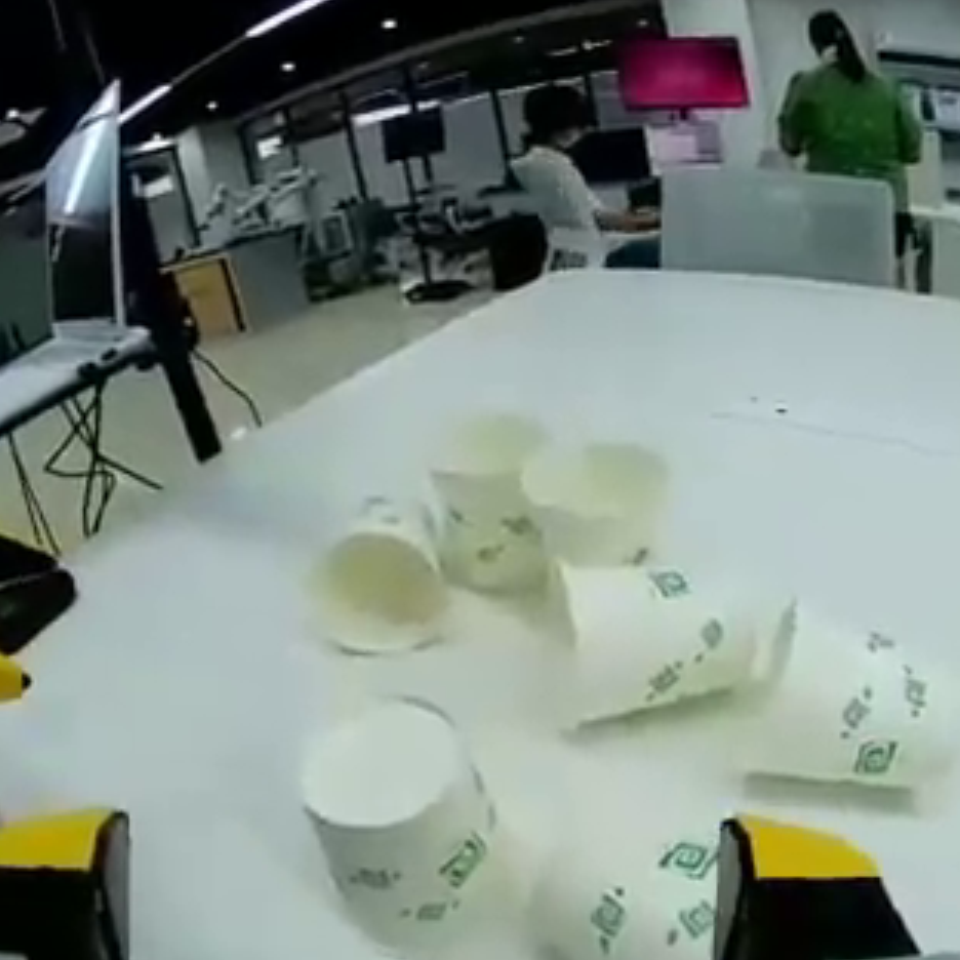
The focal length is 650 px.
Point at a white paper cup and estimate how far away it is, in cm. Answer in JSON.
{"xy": [595, 496], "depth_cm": 29.6}
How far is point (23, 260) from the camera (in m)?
4.36
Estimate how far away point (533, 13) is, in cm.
391.5
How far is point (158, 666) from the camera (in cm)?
37.4
